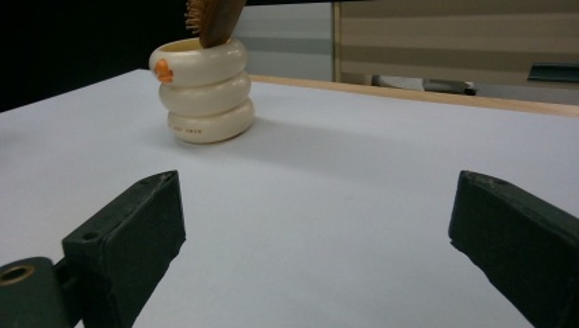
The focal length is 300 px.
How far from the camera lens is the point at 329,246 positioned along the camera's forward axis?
194 millimetres

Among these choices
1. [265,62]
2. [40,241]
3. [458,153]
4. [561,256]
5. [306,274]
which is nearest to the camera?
[561,256]

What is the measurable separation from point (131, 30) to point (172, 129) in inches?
55.57

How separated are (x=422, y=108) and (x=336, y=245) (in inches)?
9.68

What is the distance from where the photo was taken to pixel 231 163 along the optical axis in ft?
0.96

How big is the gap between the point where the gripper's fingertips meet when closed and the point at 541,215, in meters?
0.07

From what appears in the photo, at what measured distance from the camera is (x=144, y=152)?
1.081 feet

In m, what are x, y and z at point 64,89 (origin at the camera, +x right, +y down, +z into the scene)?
(-0.968, -0.321, 1.273)

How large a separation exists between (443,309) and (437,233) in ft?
0.18

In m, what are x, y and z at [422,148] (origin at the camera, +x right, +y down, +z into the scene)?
(0.128, -0.015, 0.284)

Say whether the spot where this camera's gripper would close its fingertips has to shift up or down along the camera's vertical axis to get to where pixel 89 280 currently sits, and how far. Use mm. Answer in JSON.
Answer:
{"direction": "down", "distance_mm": 17}

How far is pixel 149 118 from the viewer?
1.362 feet

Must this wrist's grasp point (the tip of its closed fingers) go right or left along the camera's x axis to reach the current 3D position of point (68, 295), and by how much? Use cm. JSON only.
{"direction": "left", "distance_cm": 5.1}

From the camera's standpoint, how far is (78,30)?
126.1 centimetres

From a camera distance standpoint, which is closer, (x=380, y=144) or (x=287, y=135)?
(x=380, y=144)

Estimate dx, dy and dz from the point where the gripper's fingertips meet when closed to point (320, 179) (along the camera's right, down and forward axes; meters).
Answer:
(0.018, 0.007, 0.145)

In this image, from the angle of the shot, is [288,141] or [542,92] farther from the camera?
[542,92]

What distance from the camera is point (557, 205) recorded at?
205mm

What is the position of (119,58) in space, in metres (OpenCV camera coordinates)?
(-0.817, -0.510, 1.423)

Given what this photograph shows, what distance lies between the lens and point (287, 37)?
1.52 metres

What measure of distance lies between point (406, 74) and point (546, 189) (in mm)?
1276

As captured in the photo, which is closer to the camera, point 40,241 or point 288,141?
point 40,241

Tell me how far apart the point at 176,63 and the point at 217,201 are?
13.9cm

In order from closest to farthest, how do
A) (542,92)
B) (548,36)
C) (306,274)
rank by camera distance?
(306,274), (548,36), (542,92)

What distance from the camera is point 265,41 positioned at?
160.1cm

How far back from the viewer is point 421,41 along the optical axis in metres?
1.26

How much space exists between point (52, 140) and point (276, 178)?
0.32 meters
